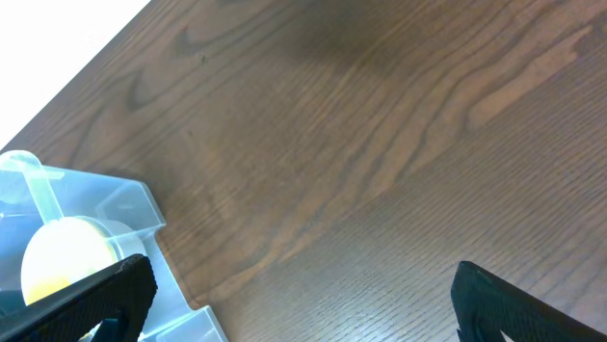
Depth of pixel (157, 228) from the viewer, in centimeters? It's about 35.0 cm away.
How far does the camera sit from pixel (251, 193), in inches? Roughly 13.0 in from the viewpoint.
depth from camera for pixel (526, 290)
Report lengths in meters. Looks like 0.262 m.
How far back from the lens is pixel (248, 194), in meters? About 0.331 m from the camera.
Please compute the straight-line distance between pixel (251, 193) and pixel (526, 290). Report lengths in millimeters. About 262 mm.
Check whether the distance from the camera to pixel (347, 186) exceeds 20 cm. Yes
